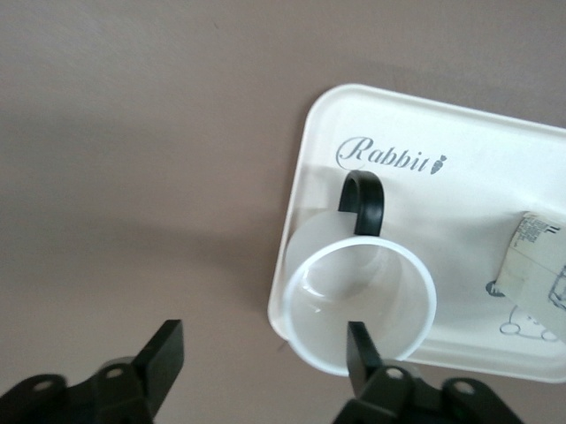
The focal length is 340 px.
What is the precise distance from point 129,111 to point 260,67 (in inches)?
4.12

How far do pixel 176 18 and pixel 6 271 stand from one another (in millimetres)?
253

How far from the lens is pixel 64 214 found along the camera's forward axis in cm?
27.9

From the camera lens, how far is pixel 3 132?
0.854 ft

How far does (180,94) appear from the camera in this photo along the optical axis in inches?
10.10

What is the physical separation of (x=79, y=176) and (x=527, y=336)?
42.1 cm

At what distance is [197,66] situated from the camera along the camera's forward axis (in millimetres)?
252

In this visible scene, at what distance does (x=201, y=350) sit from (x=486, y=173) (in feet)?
0.955

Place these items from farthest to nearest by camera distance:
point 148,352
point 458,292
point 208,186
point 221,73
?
1. point 458,292
2. point 208,186
3. point 221,73
4. point 148,352

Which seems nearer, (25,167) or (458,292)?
(25,167)

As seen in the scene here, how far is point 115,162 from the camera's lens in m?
0.269

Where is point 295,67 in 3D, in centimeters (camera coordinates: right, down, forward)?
(0.7, -11.0, 25.4)

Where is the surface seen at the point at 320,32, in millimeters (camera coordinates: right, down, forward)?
(25, -134, 248)

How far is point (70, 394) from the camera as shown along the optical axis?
10.5 cm

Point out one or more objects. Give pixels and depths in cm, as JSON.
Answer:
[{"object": "white cup", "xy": [362, 306], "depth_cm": 28.5}]

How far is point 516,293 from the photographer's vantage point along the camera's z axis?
0.278 meters

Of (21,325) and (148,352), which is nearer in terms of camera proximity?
(148,352)

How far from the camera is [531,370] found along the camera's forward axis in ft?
1.070
